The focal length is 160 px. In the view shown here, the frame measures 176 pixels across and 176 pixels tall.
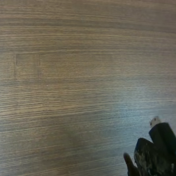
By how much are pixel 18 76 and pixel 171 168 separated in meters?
0.221

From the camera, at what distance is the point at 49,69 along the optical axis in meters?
0.253

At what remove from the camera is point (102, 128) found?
0.277 m

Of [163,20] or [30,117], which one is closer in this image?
[30,117]

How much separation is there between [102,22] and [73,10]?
0.061m

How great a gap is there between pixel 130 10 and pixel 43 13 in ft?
0.580

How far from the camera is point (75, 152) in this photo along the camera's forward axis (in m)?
0.253

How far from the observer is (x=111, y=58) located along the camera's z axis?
301 mm

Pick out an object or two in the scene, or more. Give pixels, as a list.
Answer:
- cable plug (165,138)

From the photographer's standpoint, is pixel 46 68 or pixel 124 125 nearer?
pixel 46 68

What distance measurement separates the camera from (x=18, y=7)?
24.6 centimetres

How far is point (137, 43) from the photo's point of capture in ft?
1.077

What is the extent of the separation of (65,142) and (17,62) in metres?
0.148

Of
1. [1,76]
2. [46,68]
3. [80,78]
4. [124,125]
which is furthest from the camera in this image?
[124,125]

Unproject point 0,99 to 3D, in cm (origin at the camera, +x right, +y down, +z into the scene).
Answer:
(-12.9, 1.8, 21.8)

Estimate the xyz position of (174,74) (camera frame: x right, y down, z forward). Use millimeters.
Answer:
(177, -29, 355)

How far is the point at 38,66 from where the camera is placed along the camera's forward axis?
24.7 centimetres

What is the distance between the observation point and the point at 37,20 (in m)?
0.255
